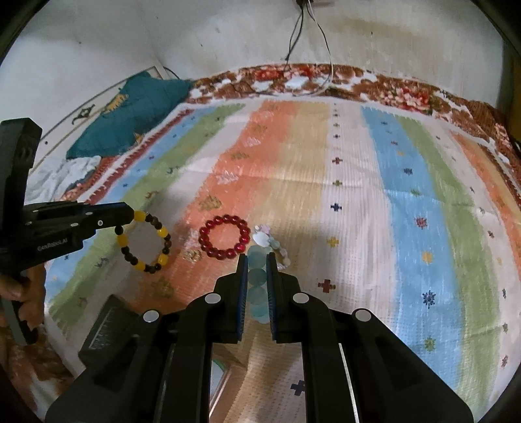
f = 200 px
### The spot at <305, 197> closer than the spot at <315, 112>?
Yes.

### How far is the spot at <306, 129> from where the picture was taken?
0.440 m.

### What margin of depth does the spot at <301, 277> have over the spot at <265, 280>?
0.097 m.

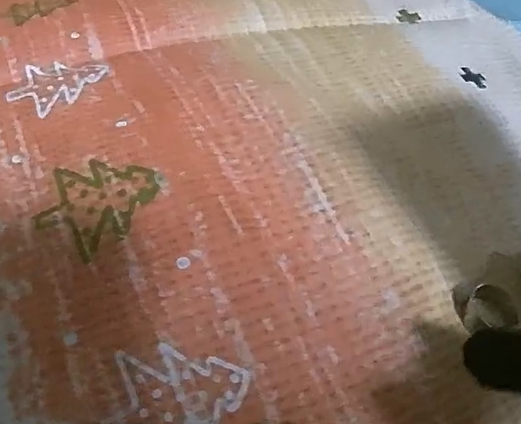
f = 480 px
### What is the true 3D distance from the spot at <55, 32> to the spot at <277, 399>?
0.188 m.

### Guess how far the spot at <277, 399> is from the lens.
0.121 m.

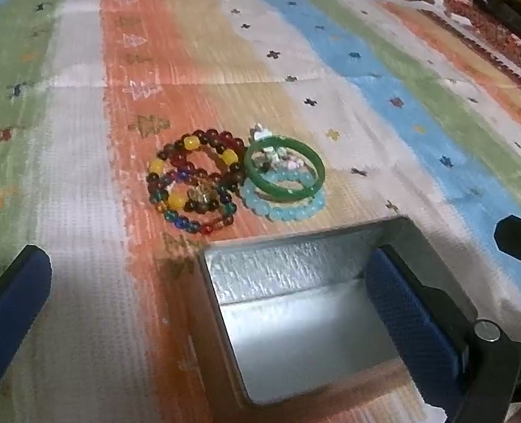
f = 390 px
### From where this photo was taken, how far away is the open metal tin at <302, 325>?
0.251 m.

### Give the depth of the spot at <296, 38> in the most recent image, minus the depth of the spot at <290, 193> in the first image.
0.261 m.

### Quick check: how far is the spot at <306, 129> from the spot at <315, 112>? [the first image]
0.118 m.

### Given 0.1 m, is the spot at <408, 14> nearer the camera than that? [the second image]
No.

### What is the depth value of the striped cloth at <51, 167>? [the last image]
0.291 m.

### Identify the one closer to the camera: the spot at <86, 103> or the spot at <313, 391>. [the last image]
The spot at <313, 391>.

